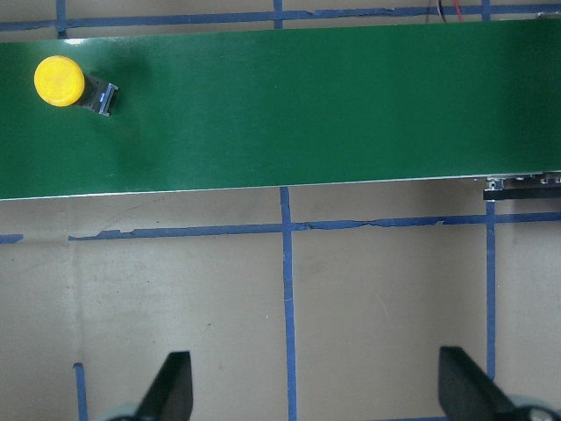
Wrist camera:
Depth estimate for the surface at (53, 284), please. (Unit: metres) approximately 0.474 metres
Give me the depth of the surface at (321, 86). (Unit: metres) approximately 0.393 metres
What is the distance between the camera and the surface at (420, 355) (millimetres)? approximately 487 millimetres
